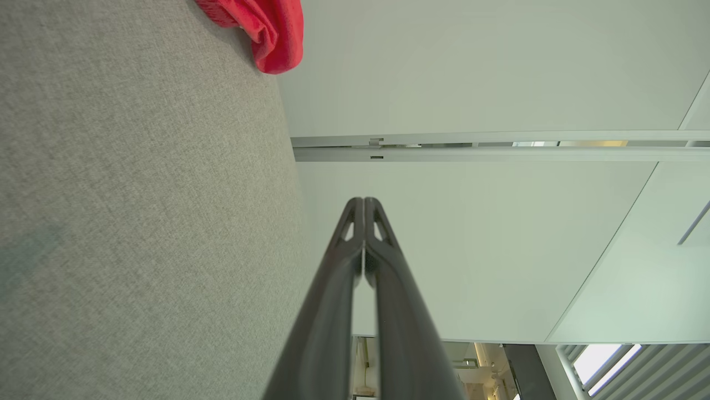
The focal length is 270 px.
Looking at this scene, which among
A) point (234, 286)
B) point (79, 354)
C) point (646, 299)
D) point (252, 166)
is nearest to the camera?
point (79, 354)

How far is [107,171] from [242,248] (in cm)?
13.8

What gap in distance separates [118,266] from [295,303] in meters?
0.280

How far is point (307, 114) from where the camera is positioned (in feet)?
2.237

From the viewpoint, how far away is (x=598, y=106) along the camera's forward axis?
0.621m

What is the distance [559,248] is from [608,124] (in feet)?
1.335

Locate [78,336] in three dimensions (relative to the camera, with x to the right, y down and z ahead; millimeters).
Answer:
(-134, 71, 122)

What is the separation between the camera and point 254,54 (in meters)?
0.269

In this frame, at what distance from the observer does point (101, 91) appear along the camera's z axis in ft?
0.436

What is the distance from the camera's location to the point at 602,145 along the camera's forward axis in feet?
2.215

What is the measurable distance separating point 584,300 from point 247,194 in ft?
4.146

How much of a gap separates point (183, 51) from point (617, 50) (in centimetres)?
80.7

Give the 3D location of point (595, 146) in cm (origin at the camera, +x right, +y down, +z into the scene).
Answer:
(61.6, -11.3, 67.8)

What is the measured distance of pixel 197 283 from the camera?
0.652 feet

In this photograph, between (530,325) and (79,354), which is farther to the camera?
(530,325)

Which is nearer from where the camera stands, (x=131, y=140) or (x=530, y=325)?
(x=131, y=140)

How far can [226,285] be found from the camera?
9.12 inches

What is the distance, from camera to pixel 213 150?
21.8 cm

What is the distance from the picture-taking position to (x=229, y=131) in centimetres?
24.2

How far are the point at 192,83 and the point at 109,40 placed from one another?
6.1 cm

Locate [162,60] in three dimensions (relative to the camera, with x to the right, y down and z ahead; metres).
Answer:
(-0.125, -0.085, 0.170)

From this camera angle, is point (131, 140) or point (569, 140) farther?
point (569, 140)

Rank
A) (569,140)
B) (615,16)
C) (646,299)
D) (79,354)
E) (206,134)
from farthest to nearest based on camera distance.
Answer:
(646,299) > (569,140) > (615,16) > (206,134) > (79,354)
